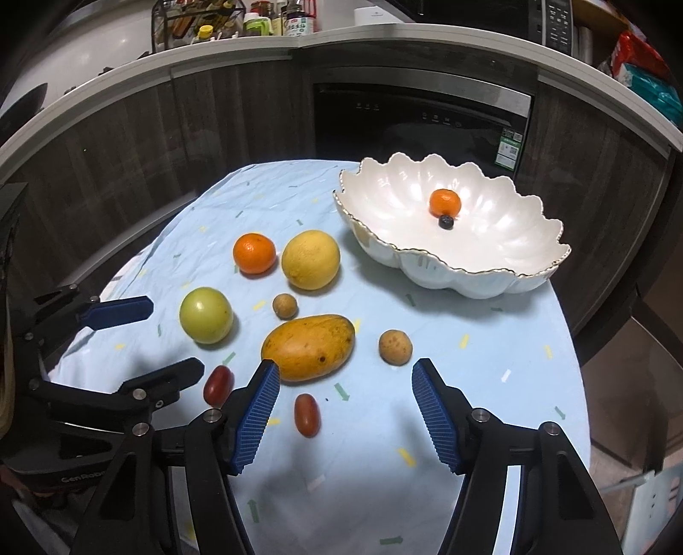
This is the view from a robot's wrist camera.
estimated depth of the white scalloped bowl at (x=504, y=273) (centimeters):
17.1
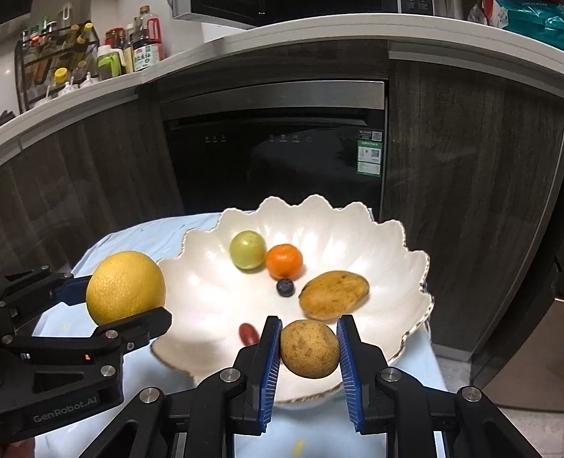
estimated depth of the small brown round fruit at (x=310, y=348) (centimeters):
9.8
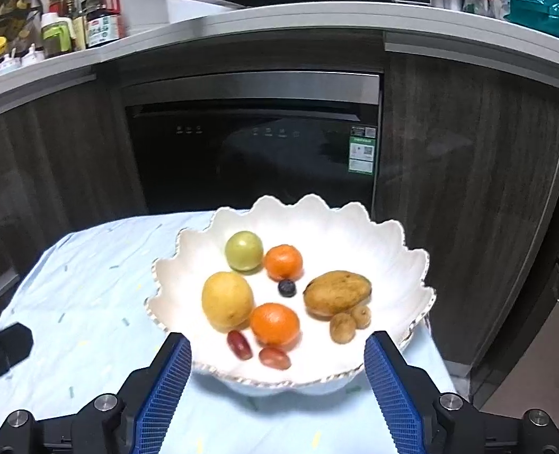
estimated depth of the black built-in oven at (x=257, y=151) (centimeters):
62.4
